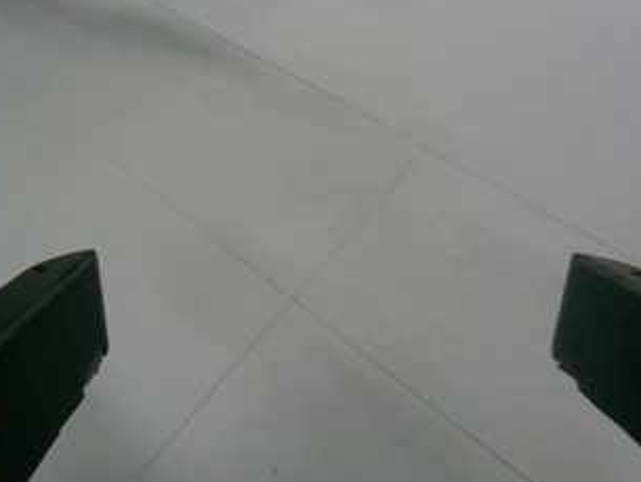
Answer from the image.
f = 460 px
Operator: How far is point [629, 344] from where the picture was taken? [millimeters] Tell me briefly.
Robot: Roughly 72 millimetres.
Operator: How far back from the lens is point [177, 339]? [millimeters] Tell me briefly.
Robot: I'd estimate 172 millimetres.
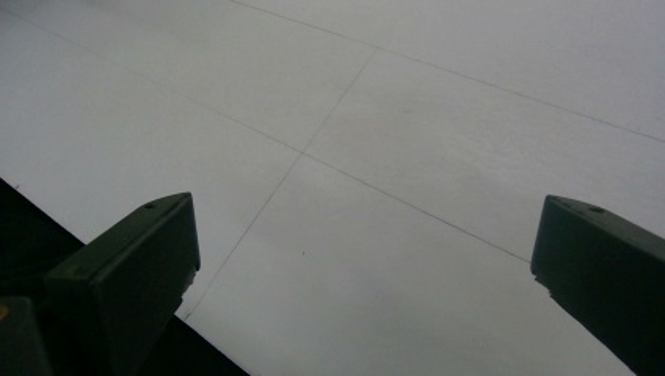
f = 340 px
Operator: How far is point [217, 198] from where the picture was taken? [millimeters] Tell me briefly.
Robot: Roughly 199 millimetres.
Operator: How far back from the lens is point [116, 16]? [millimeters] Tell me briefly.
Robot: I'd estimate 283 millimetres.
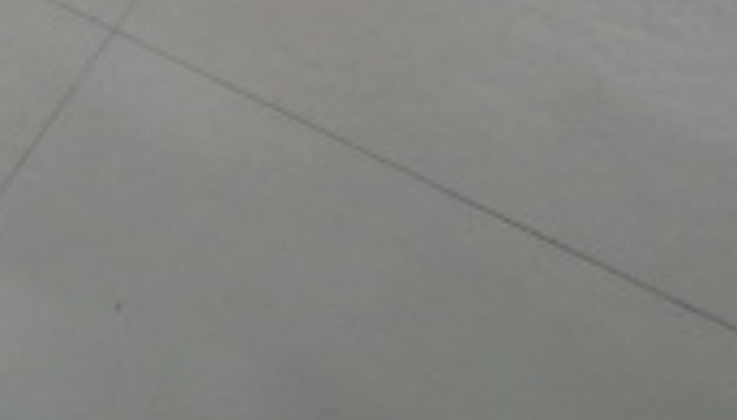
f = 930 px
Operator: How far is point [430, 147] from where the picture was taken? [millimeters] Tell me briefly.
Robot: Roughly 186 millimetres.
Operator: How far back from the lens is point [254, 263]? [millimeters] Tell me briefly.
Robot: I'd estimate 177 millimetres.
